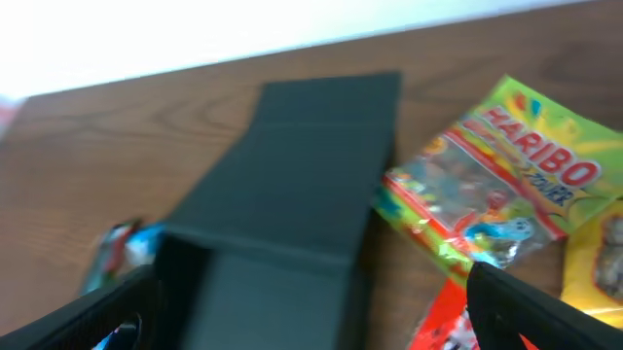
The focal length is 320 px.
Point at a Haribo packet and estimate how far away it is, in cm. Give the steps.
Pixel: (516, 175)
Endpoints: (425, 247), (584, 118)
Size in pixels = √((584 − 425)² + (247 − 118)²) = 205 px
Real size ≈ 17.2 cm
Distance from the camera = focal length × real size / size in pixels = 320 × 17.2 / 205 = 26.8 cm
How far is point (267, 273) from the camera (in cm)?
33.4
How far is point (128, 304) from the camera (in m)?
0.08
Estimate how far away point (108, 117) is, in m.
0.58
